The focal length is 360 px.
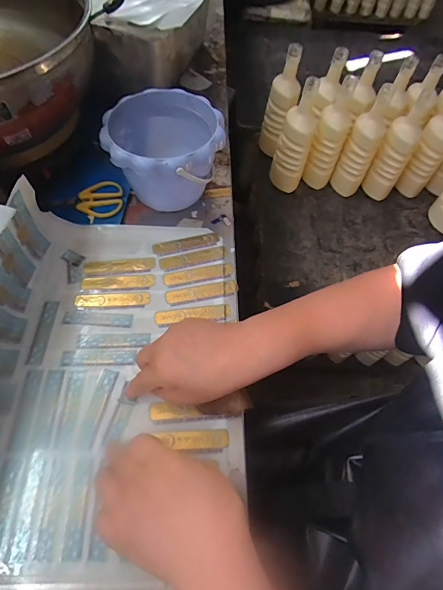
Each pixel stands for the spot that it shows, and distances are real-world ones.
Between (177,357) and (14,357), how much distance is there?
213 mm

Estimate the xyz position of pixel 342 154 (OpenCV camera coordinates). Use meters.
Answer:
(0.303, -0.353, 0.895)

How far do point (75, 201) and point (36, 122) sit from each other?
128mm

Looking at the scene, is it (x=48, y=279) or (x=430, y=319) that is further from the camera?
(x=48, y=279)

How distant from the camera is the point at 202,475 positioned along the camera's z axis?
0.943 feet

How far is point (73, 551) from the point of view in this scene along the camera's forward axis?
1.083 feet

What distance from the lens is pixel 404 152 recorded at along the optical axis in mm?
835

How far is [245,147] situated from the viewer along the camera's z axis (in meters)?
1.181

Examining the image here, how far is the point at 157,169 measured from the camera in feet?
1.410

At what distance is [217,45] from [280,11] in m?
1.143

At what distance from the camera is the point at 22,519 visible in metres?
0.336

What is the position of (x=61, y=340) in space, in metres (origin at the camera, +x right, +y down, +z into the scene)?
(-0.191, 0.054, 0.425)

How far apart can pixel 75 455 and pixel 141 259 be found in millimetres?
249

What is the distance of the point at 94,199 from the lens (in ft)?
1.715

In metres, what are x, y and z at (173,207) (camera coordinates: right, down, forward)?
(-0.070, -0.129, 0.524)

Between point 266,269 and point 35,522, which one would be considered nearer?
point 35,522

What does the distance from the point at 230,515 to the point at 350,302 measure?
22.7cm

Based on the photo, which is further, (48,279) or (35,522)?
(48,279)

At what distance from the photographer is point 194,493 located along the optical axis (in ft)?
0.900

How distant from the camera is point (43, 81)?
1.260ft

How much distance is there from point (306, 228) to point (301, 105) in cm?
27.4

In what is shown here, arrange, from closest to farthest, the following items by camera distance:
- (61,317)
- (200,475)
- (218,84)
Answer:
(200,475) → (61,317) → (218,84)

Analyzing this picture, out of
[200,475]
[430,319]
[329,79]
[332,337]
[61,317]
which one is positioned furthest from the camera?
[329,79]
